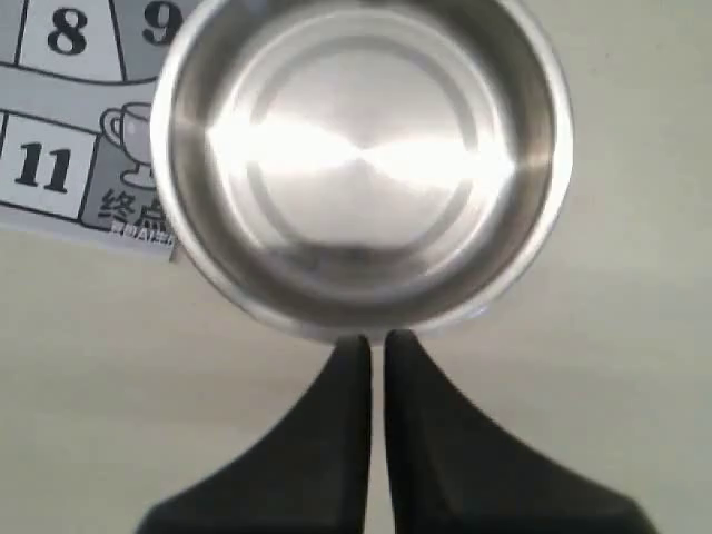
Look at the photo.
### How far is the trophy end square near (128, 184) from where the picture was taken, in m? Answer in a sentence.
Along the camera's viewing axis, the trophy end square near (128, 184) is 0.276 m out.

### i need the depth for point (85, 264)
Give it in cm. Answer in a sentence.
Point (85, 264) sits 27.8 cm from the camera.

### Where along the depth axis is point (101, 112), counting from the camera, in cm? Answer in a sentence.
Point (101, 112) has a depth from the camera of 27.4 cm.

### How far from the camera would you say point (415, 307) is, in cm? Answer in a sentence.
Seen from the camera, point (415, 307) lies at a depth of 25.4 cm.

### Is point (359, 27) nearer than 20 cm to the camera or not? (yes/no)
no

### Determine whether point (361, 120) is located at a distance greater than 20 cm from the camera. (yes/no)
yes

